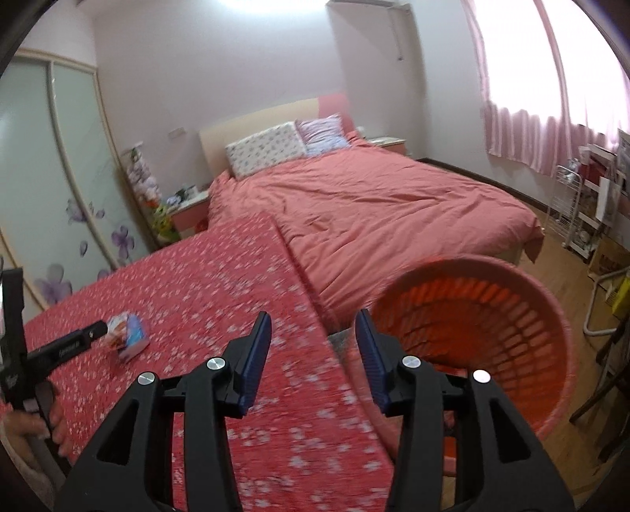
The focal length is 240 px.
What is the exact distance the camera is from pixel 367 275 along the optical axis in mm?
659

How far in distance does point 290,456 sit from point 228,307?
0.200 m

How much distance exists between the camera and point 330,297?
630mm

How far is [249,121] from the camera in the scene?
1884mm

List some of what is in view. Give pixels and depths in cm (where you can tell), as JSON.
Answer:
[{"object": "salmon cover", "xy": [374, 209], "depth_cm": 97.5}, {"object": "white wire rack", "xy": [571, 209]}, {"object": "orange basket", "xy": [551, 315]}]

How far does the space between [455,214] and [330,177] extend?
0.853 metres

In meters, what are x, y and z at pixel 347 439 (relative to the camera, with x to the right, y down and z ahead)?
(0.024, 0.135, 0.142)

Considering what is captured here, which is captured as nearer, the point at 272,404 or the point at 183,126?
the point at 272,404

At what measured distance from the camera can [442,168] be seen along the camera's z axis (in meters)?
2.567

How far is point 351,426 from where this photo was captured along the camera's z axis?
5.94 inches

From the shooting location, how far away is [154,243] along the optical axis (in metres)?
2.119

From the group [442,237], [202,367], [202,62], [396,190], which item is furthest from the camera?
[202,62]

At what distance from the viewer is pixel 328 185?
4.427ft

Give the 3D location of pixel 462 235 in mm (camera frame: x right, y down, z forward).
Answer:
(489, -73, 703)

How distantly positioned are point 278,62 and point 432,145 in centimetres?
204.3

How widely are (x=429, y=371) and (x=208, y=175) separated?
2.389m

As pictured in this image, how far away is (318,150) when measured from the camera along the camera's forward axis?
1.985 metres

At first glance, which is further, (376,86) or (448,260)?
(376,86)
